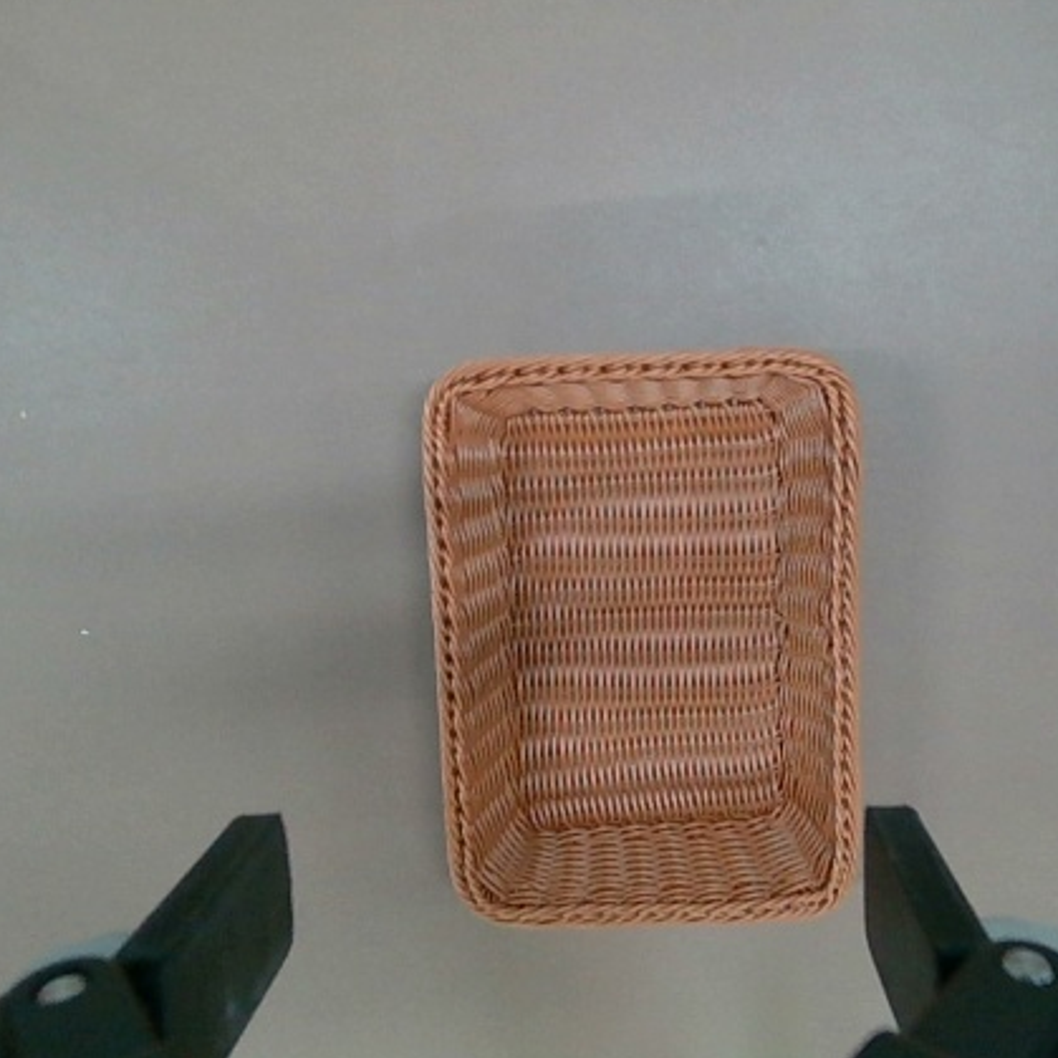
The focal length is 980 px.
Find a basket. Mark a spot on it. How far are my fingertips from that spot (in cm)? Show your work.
Where the fingertips would meet: at (578, 826), depth ≈ 16.4 cm
Basket: at (645, 516), depth ≈ 60.7 cm
Forward = object depth − fingertip depth = 60.7 − 16.4 = 44.3 cm
Right of the fingertips ≈ 1.2 cm
Down from the fingertips ≈ -3.2 cm
Distance = √(forward² + right² + down²) = √(44.3² + 1.2² + (-3.2)²) = 44.4 cm
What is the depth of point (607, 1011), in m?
0.647
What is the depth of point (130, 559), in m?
0.621
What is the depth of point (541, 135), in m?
0.581
